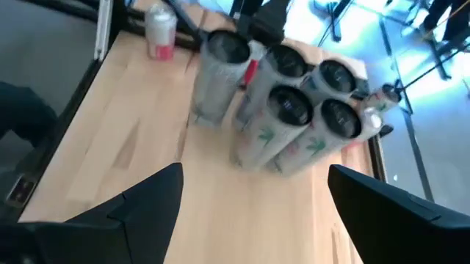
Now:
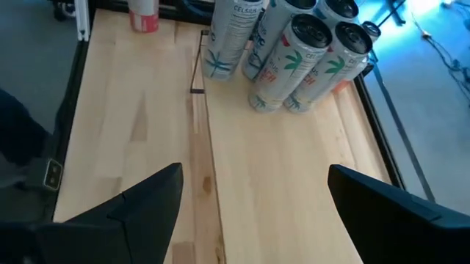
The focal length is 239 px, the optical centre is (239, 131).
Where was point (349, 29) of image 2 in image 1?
[338, 108]
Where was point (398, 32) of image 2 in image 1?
[441, 87]
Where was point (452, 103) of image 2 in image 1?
out of view
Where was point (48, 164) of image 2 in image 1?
[18, 179]
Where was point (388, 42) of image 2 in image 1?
[428, 94]
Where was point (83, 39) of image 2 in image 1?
[98, 59]
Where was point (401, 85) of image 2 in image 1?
[435, 143]
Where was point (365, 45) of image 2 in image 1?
[354, 127]
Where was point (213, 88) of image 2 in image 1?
[195, 134]
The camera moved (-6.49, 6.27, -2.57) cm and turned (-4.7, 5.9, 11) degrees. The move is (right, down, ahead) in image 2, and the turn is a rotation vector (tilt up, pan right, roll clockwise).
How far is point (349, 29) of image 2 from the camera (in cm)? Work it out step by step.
In image 1: (338, 108)
Lens distortion: small
Without the rotation = (338, 108) rotated by (4.7, -5.9, -11) degrees = (304, 73)
Disparity in x = 304 − 349 = -45 px
Pixels from centre = 304 − 239 = 65 px
Depth = (focal length × move right − pixels from centre × move ahead) ÷ disparity = (239 × (-6.49) − 65 × (-2.57)) ÷ (-45) = (-1551.11 − (-167.05)) ÷ (-45) = -1384.06 ÷ (-45) = 30.8 cm
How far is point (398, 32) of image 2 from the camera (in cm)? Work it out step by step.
In image 1: (441, 87)
Lens distortion: small
Without the rotation = (441, 87) rotated by (4.7, -5.9, -11) degrees = (393, 37)
Disparity in x = 393 − 398 = -5 px, too small to triangulate
Depth by eye ≈ 266.5 cm
